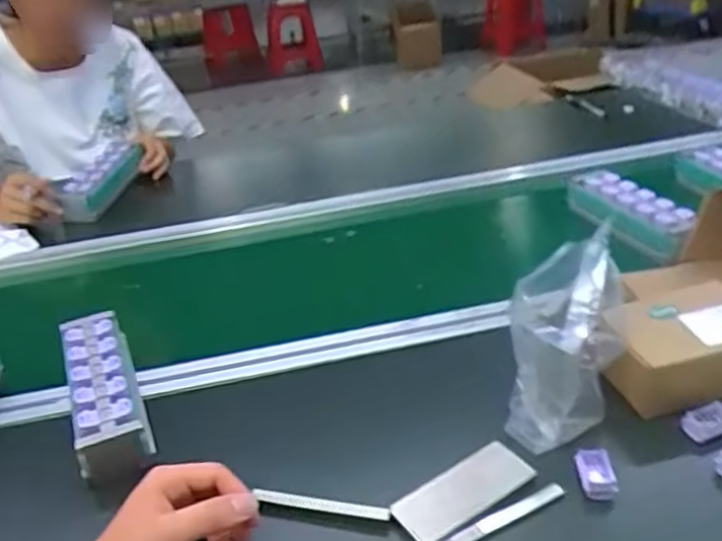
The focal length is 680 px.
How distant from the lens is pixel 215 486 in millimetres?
462

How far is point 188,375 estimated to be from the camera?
661mm

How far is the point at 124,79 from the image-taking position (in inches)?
46.71

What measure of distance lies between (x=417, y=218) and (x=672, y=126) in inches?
19.71

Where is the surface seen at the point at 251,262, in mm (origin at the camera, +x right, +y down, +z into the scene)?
(-158, -11, 983)

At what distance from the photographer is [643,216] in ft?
2.716

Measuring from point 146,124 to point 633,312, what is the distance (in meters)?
1.020

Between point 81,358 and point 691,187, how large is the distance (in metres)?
0.804

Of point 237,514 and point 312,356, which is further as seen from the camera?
point 312,356

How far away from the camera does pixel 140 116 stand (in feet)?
4.321

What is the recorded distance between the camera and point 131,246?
3.054 feet

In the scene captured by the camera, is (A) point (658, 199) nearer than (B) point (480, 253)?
Yes

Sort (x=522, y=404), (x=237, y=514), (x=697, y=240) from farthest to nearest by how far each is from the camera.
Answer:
(x=697, y=240) → (x=522, y=404) → (x=237, y=514)

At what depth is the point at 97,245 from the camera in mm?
929

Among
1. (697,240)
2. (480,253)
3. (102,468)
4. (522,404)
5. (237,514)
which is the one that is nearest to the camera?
(237,514)

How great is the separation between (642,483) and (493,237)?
0.603 meters

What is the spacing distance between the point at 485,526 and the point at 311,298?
614 mm

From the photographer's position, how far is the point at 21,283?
91.7 cm

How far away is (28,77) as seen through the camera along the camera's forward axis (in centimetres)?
105.0

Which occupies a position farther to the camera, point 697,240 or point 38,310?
point 38,310

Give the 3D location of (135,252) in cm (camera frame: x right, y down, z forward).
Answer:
(-31.3, -2.5, 93.5)

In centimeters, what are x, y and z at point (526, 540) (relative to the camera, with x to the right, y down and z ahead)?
(11.6, 18.9, 48.6)

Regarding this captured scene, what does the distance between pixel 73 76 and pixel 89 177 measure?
282 mm
